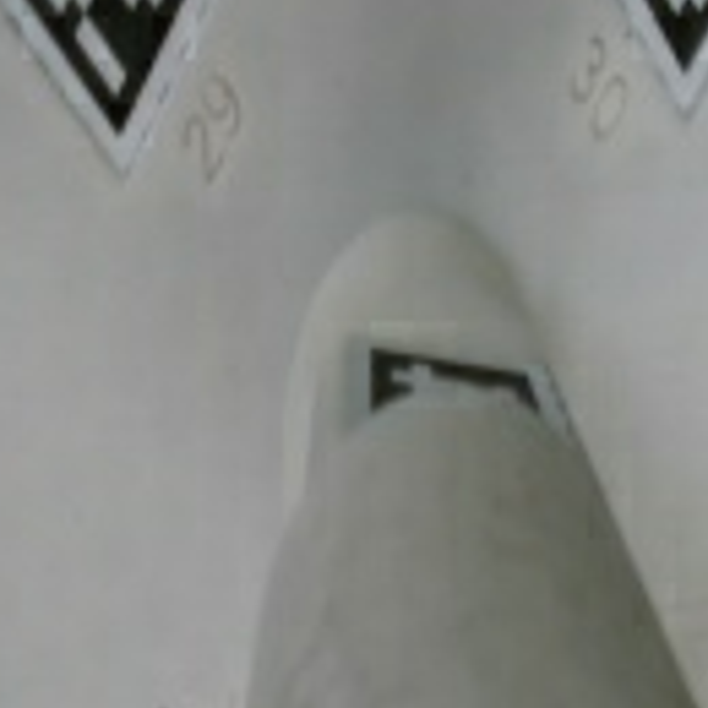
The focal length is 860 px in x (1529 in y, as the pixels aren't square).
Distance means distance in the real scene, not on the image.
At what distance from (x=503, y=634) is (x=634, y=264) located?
92mm

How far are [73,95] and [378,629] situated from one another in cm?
9.2

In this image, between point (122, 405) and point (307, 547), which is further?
point (122, 405)

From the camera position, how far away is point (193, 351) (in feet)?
0.461

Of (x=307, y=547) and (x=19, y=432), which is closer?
(x=307, y=547)

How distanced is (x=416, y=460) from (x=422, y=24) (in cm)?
6.8

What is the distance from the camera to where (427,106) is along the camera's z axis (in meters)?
0.135

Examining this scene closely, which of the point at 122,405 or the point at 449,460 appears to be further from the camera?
the point at 122,405

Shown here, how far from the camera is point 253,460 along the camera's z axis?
0.144 metres

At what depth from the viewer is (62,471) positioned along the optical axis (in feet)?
0.470

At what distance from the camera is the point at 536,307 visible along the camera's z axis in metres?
0.140

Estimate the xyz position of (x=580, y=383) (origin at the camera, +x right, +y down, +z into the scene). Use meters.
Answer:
(0.038, 0.003, 0.143)

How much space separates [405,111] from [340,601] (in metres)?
0.077

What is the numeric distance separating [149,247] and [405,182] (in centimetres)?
4.1

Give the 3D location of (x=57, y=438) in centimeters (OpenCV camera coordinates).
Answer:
(-4.9, 0.8, 14.2)

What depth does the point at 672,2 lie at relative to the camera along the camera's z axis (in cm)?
13.3

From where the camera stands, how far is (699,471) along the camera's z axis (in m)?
0.145

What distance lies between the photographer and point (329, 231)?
0.452 feet

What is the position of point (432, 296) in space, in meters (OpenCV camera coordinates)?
(0.012, -0.005, 0.134)

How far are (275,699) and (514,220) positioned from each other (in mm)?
83

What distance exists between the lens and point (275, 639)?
7.4 centimetres
